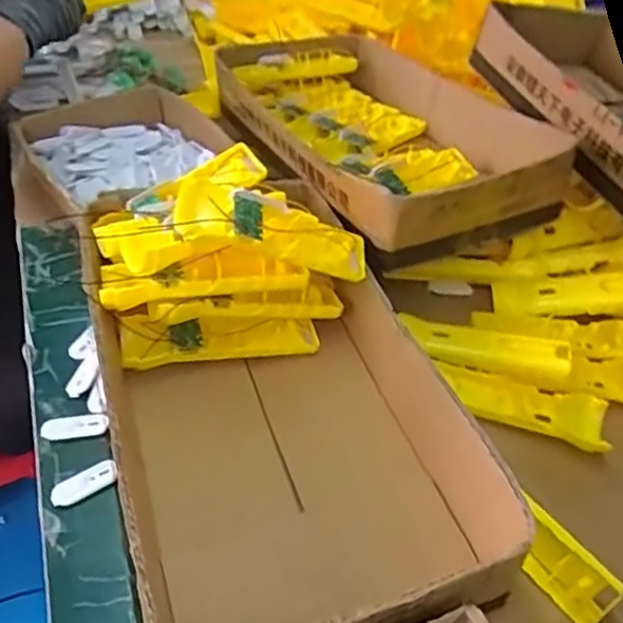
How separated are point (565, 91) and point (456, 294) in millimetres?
233

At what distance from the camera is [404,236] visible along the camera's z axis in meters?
0.564

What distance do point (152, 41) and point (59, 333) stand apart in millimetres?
680

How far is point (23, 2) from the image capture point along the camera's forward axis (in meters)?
0.801

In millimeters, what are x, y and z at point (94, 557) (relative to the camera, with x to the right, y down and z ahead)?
(-146, 165, 444)

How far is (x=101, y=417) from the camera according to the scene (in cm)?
52.3

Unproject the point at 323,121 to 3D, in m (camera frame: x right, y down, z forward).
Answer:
(0.014, -0.223, 0.774)

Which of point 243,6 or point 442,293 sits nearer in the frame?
point 442,293

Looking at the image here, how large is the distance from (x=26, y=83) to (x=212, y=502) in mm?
768

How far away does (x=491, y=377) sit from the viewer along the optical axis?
0.573m

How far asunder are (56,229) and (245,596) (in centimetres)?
43.2

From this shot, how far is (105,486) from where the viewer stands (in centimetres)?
48.3

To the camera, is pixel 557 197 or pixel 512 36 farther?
pixel 512 36

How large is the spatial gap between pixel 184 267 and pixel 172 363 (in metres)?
0.080

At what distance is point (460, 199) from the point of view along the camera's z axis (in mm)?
567

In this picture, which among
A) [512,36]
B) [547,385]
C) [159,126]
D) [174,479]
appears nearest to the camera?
[174,479]

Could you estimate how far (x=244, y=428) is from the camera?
18.69 inches

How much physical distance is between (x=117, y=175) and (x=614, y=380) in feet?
1.800

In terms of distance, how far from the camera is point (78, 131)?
30.24 inches

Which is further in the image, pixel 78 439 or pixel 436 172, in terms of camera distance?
pixel 436 172

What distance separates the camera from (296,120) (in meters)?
0.783

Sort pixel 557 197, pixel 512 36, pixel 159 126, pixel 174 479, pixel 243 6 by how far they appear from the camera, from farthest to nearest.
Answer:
pixel 243 6 > pixel 159 126 > pixel 512 36 > pixel 557 197 > pixel 174 479

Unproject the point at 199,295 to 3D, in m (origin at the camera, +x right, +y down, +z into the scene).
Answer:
(-0.089, -0.013, 0.524)
